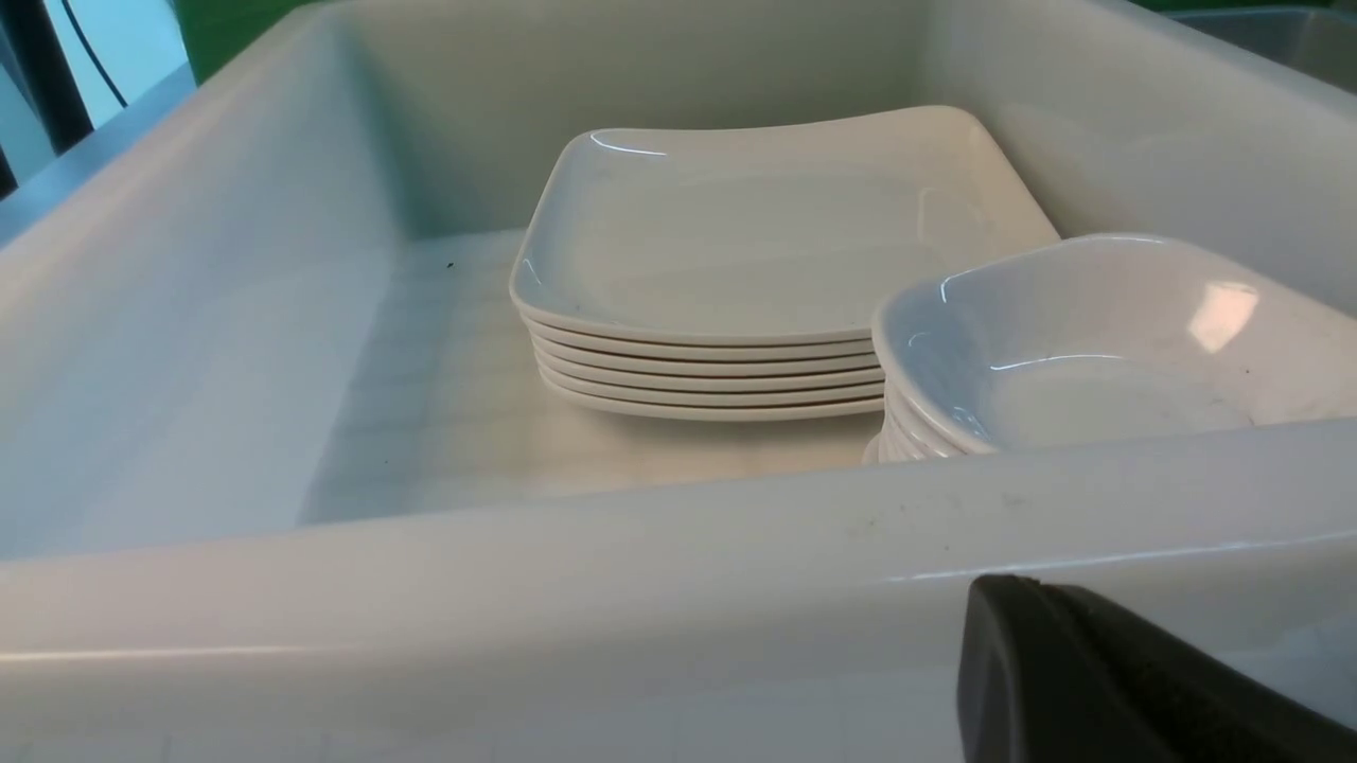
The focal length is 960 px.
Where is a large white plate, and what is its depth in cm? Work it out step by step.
Pixel: (723, 236)
Edges: (522, 250), (1041, 212)
Apparent size = √((1041 − 522)² + (250 − 212)²) = 520 px
Actual size ≈ 23.6 cm
Distance = focal length × actual size / apparent size = 960 × 23.6 / 520 = 43.6 cm
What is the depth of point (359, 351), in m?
0.485
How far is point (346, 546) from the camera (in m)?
0.149
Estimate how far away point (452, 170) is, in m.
0.589
